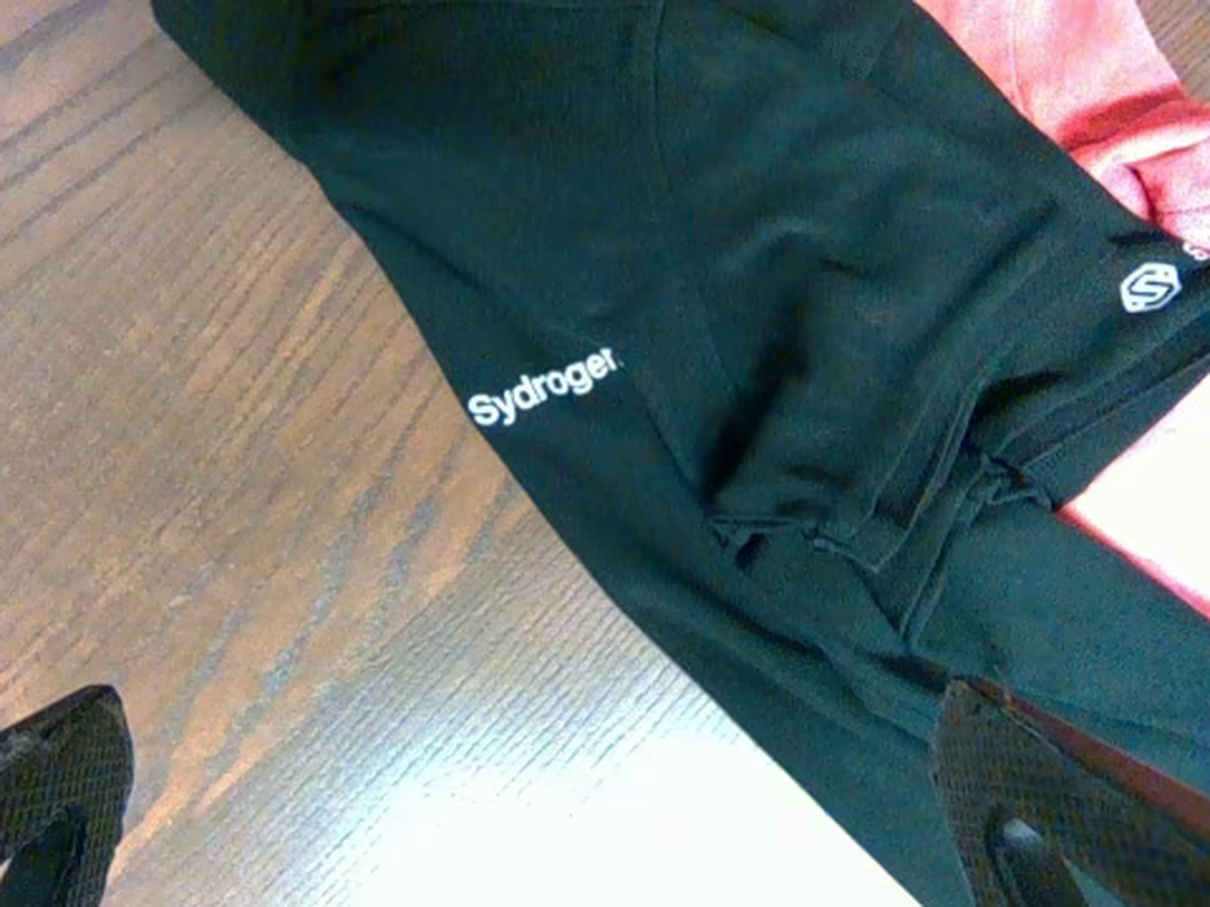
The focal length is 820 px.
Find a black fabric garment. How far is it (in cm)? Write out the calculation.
Pixel: (810, 326)
Endpoints: (597, 578), (1035, 132)
Apparent size = √((1035 - 597)² + (578 - 132)²) = 625 px
Actual size ≈ 22.3 cm
Depth = focal length · actual size / apparent size = 820 · 22.3 / 625 = 29.3 cm
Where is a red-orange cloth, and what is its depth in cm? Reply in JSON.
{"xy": [1191, 159], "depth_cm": 28.8}
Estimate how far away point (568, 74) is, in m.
0.295
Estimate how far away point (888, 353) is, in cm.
28.8
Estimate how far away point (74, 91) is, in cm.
30.6
